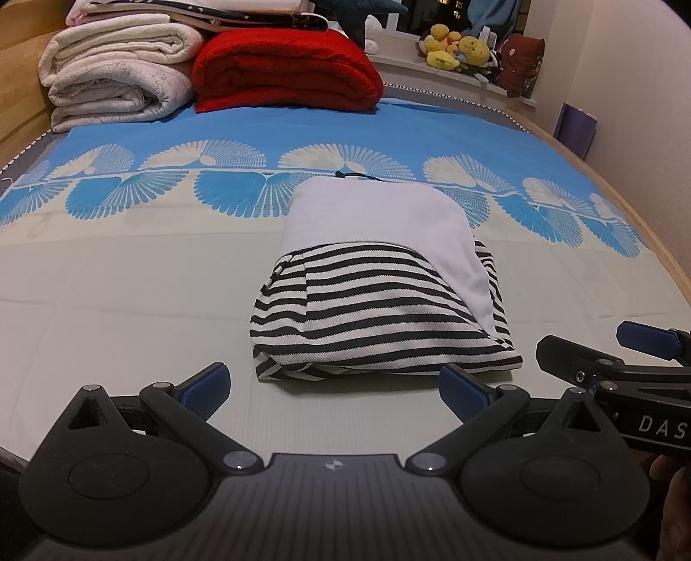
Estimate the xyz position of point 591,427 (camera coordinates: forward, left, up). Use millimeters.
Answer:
(61, -69, -37)

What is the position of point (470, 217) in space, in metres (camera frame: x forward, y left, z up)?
(0.537, -0.240, 0.131)

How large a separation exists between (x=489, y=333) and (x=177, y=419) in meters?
0.32

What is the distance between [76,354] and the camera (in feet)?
0.89

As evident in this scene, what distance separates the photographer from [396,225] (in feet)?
1.15

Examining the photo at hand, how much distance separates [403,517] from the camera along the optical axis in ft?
0.14

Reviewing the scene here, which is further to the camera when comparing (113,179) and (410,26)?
(410,26)

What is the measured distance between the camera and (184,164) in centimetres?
56.4

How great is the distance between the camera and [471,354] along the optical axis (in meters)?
0.29

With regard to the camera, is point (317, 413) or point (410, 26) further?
point (410, 26)

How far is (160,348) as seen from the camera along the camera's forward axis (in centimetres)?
30.0

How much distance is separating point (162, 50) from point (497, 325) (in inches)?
42.44

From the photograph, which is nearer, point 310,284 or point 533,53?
point 310,284

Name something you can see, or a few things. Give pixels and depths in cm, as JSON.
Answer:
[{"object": "bed", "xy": [129, 302], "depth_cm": 33.3}]

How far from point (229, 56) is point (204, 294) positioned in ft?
2.41

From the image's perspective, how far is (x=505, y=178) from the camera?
698mm

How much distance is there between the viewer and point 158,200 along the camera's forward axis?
47.5 centimetres

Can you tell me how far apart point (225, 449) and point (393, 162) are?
27.20 inches
